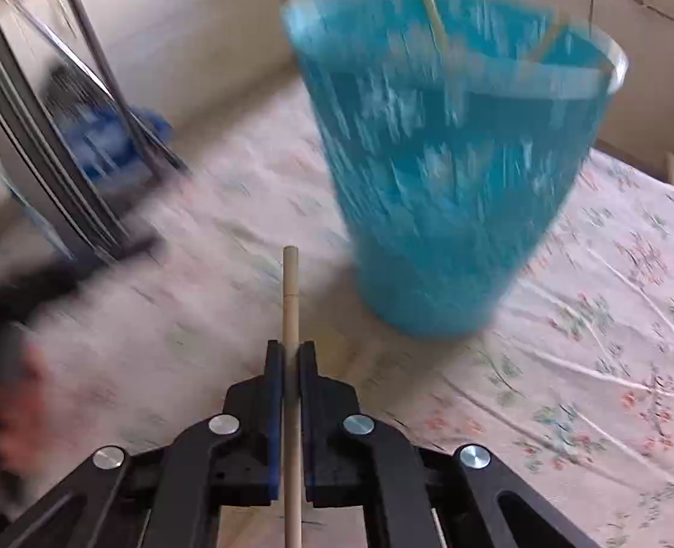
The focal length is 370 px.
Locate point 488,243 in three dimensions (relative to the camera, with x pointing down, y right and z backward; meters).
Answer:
(-0.011, 0.059, -0.135)

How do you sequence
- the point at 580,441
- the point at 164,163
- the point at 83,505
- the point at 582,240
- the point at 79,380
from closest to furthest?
1. the point at 83,505
2. the point at 580,441
3. the point at 79,380
4. the point at 582,240
5. the point at 164,163

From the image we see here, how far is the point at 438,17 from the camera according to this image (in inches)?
5.92

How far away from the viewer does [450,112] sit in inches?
3.45

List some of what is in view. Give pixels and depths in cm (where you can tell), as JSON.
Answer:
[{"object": "holder", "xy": [451, 172], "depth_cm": 10.7}, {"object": "wooden chopstick", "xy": [291, 294]}]

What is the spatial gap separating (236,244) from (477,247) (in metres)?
0.186

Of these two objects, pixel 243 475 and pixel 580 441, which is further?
pixel 580 441

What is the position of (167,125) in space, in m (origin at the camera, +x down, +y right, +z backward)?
(-0.321, -0.358, -0.692)

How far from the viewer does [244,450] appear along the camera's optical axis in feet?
0.249

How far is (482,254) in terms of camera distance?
0.462 ft

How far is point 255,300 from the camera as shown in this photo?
0.239m

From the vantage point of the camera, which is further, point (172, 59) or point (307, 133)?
point (172, 59)

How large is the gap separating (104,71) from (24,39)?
54.0 centimetres

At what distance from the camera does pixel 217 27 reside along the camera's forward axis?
1026mm

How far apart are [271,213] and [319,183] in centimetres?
4.9

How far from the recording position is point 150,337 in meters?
0.225

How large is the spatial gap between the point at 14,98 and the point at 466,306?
60.4 centimetres

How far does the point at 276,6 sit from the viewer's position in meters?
1.158
